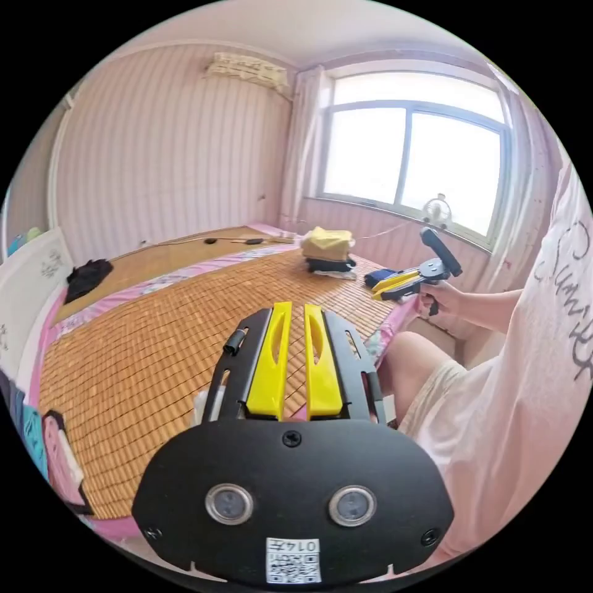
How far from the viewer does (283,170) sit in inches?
68.69

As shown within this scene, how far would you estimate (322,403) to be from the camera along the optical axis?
6.2 centimetres

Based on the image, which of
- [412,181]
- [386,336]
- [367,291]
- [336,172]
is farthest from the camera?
[336,172]

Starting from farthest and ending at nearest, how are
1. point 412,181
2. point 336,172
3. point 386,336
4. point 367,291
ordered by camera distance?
point 336,172, point 412,181, point 367,291, point 386,336

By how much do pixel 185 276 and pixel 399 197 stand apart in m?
1.81

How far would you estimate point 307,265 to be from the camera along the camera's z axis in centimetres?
94.5

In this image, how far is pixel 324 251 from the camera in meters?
0.81

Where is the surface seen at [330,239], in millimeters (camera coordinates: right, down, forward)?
(152, -315, 814)

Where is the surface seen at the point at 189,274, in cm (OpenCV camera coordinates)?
(-55.2, -14.6, 76.9)

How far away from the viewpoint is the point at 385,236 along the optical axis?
1.38 metres

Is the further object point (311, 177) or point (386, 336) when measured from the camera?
point (311, 177)

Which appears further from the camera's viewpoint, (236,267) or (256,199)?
(256,199)

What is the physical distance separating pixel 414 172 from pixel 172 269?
203.1cm

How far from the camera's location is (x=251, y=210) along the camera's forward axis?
5.881 feet

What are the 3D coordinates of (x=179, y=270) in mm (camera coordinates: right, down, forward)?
(-648, -180, 805)

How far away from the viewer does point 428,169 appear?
992 millimetres

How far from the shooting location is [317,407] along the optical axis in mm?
61

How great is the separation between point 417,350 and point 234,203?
77.96 inches

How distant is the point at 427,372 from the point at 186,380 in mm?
558

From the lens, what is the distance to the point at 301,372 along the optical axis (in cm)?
39.6

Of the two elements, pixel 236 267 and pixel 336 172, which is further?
pixel 336 172

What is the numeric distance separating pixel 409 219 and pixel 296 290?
4.058ft

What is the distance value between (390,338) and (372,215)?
1.32 m
